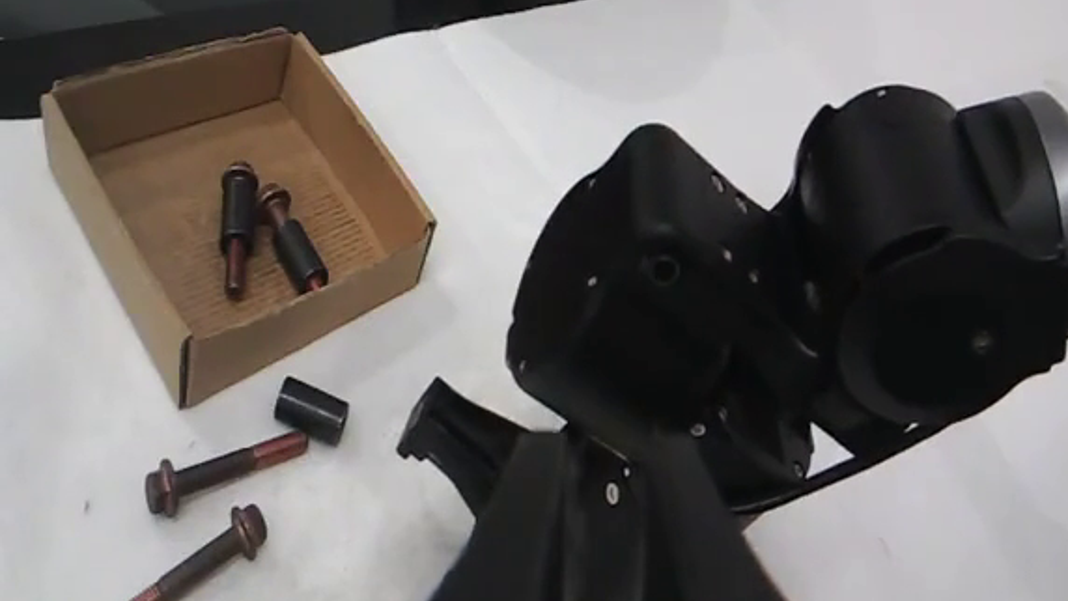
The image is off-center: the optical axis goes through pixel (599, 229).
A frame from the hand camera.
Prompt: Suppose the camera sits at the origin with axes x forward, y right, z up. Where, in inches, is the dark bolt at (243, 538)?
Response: 14.3, -5.4, -4.7

